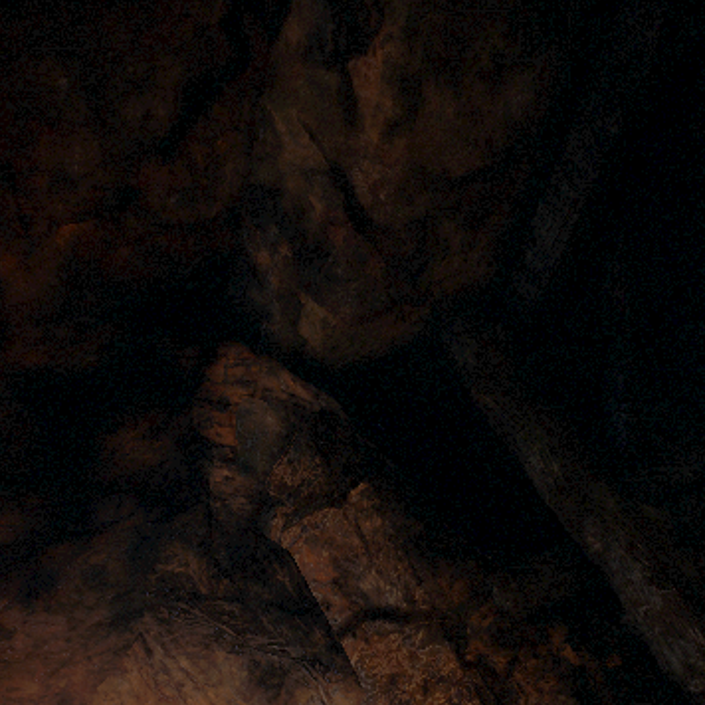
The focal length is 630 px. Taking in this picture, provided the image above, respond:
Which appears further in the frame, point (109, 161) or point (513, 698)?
point (109, 161)

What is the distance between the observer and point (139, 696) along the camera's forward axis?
595 cm

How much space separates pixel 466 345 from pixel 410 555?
1.12 m

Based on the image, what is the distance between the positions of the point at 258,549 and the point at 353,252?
251cm

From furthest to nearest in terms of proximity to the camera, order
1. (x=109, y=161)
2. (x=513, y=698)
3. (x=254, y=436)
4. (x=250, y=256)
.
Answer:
(x=254, y=436)
(x=250, y=256)
(x=109, y=161)
(x=513, y=698)

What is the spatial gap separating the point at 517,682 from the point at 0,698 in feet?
16.4

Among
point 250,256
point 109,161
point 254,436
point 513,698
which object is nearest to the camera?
point 513,698

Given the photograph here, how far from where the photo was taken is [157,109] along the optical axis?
292cm

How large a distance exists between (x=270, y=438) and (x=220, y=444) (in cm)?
43

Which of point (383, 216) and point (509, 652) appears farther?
point (383, 216)

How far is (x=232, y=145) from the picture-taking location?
10.3 feet

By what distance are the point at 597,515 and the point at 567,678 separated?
714 mm

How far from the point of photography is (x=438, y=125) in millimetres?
2865

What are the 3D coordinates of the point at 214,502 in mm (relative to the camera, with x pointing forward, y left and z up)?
(4569, 971, -1097)

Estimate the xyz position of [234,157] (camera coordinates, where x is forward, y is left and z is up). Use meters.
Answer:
(3.19, 0.52, 0.86)

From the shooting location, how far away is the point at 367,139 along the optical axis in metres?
2.93

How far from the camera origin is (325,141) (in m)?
3.03

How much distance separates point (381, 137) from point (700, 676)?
8.21 ft

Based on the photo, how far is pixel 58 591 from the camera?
474 cm

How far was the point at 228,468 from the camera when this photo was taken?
14.4 feet

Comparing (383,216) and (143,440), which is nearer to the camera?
(383,216)

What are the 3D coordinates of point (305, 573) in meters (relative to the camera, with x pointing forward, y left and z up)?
(3.56, 0.26, -1.29)

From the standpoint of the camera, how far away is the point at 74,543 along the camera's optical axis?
4.49m
